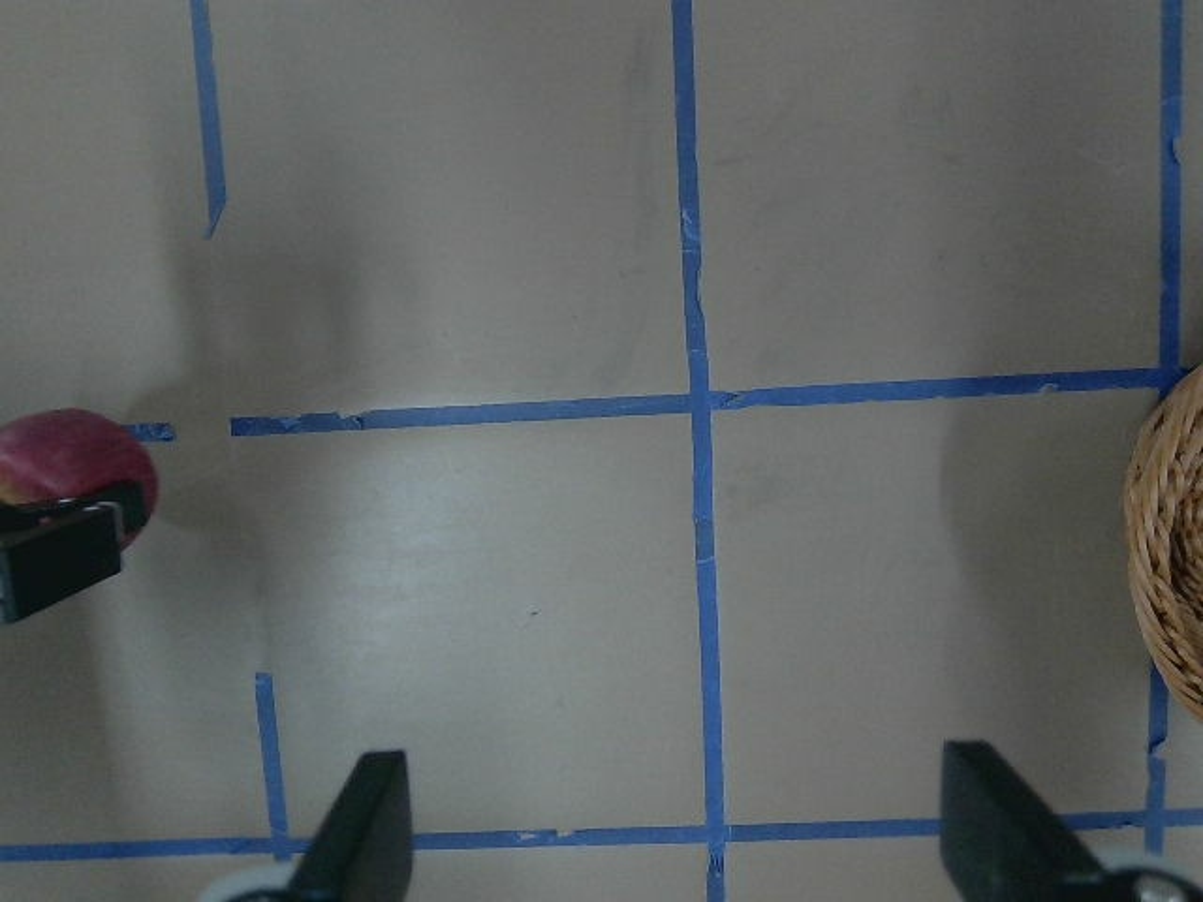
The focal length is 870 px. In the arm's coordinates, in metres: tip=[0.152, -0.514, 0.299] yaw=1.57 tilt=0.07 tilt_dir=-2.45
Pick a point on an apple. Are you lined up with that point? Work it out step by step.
Apple: pixel (61, 455)
Spot straight below the gripper: (655, 527)
Error right in the picture: about -0.257 m
Error up in the picture: about 0.049 m
Picture right, in the arm's axes = (cos(yaw), sin(yaw)) = (cos(1.57), sin(1.57)) = (0.001, 1.000)
Picture up, in the arm's axes = (-sin(yaw), cos(yaw)) = (-1.000, 0.001)
Move = error right * picture right + error up * picture up = -0.257 * (0.001, 1.000) + 0.049 * (-1.000, 0.001) = (-0.049, -0.257) m
Goal = tip + move = (0.152, -0.514) + (-0.049, -0.257) = (0.103, -0.771) m
Distance to move = sqrt((-0.049)^2 + (-0.257)^2) = 0.262 m
Lined up (within 0.02 m)? 0.262 >= 0.02, so no
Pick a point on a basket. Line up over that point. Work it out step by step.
Basket: pixel (1162, 487)
Spot straight below the gripper: (655, 527)
Error right in the picture: about 0.216 m
Error up in the picture: about 0.026 m
Picture right, in the arm's axes = (cos(yaw), sin(yaw)) = (cos(1.57), sin(1.57)) = (0.001, 1.000)
Picture up, in the arm's axes = (-sin(yaw), cos(yaw)) = (-1.000, 0.001)
Move = error right * picture right + error up * picture up = 0.216 * (0.001, 1.000) + 0.026 * (-1.000, 0.001) = (-0.026, 0.216) m
Goal = tip + move = (0.152, -0.514) + (-0.026, 0.216) = (0.126, -0.298) m
Distance to move = sqrt((-0.026)^2 + 0.216^2) = 0.218 m
Lined up before the move (within 0.02 m)? 0.218 >= 0.02, so no
